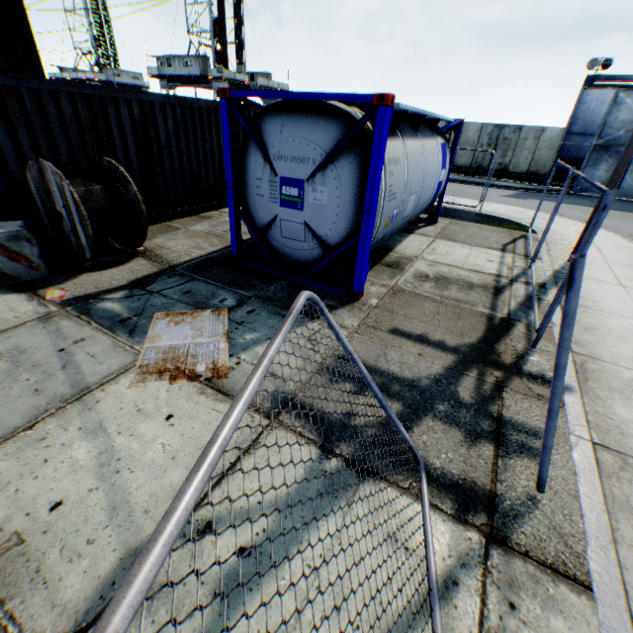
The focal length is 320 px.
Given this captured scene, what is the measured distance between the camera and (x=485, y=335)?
490 centimetres

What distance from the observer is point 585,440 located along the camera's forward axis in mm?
3297

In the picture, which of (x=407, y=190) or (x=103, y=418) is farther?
(x=407, y=190)

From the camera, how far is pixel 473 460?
9.87 feet

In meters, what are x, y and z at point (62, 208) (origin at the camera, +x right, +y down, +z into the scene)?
(-4.40, -1.88, 5.49)

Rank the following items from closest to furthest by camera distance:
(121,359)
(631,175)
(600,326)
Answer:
(121,359) < (600,326) < (631,175)

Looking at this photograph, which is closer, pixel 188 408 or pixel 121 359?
pixel 188 408

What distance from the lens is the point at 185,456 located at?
2852 mm

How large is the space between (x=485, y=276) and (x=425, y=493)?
565 centimetres

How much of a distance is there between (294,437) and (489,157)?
1046 inches

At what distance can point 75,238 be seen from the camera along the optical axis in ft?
18.8

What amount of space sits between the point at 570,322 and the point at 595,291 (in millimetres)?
6508

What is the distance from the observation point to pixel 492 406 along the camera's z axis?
3621 mm

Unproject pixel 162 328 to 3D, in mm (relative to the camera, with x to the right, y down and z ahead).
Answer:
(-2189, 176, 4504)

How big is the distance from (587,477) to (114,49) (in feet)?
265

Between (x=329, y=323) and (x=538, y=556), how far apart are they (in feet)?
7.61

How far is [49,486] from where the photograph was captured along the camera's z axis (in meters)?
2.55

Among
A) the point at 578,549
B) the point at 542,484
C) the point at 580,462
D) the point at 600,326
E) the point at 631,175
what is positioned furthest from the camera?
the point at 631,175

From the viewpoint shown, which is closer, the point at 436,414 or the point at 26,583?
the point at 26,583

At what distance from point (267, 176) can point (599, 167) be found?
81.7 feet

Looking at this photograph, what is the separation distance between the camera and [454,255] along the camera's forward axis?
316 inches

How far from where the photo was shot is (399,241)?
8727mm

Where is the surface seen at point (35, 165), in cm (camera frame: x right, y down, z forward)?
(-475, -255, 534)
